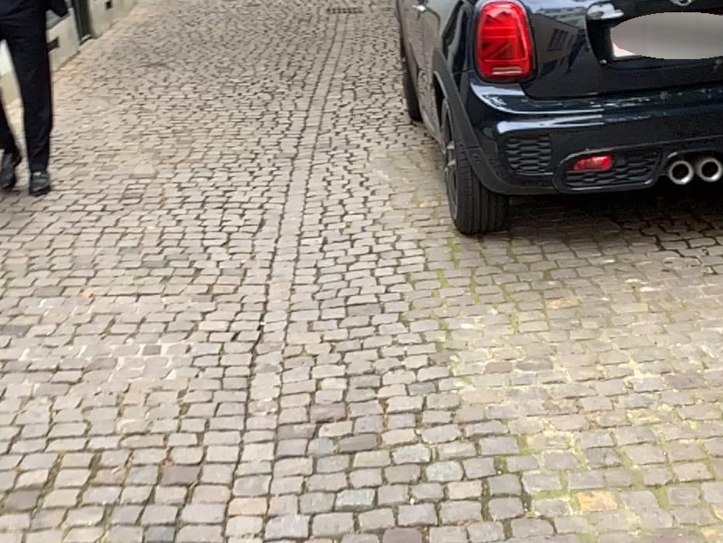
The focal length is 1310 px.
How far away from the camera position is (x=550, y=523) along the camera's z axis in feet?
9.69

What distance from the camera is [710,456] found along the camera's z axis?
3.17 m

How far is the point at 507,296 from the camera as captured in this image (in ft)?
14.3

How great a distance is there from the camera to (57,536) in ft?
10.2

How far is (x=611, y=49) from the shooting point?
4.61m

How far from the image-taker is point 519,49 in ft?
15.1

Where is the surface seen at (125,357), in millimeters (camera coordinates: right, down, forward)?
(-745, 270, 4151)

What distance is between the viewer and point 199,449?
3.49 metres

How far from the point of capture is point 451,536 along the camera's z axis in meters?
2.95

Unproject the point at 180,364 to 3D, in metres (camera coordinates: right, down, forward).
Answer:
(-0.56, 0.28, 4.07)

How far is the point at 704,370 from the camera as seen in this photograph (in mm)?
3637

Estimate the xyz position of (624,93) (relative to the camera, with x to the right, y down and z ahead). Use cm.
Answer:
(93, -63, 460)
